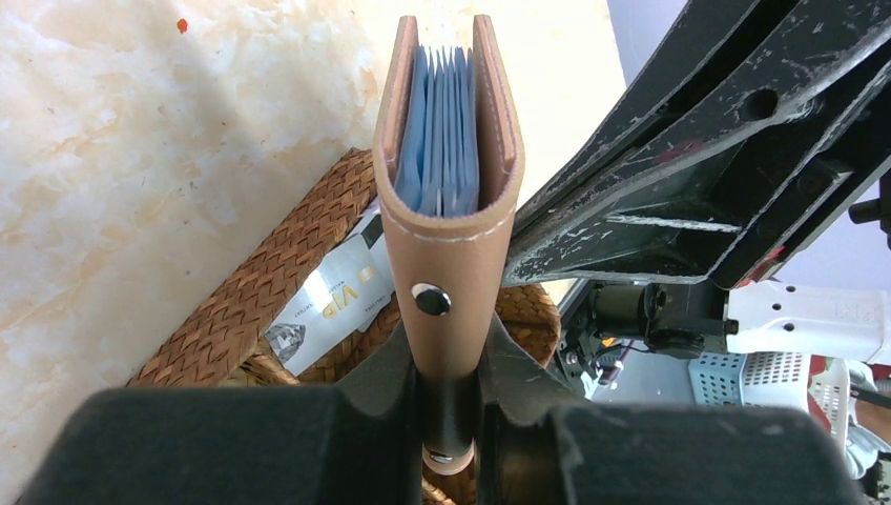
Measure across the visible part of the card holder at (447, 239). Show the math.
True size ~ 1.8 cm
Edges: (388, 248), (509, 237)
Apparent size = sqrt((509 - 388)**2 + (248 - 237)**2) = 121 px
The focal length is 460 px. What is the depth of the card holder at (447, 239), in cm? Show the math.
Depth = focal length * true size / apparent size = 460 * 1.8 / 121 = 6.8 cm
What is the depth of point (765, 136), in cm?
13.1
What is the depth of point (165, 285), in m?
0.23
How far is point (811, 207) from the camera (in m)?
0.13
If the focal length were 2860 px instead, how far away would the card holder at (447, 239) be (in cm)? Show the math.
Depth = focal length * true size / apparent size = 2860 * 1.8 / 121 = 42.5 cm
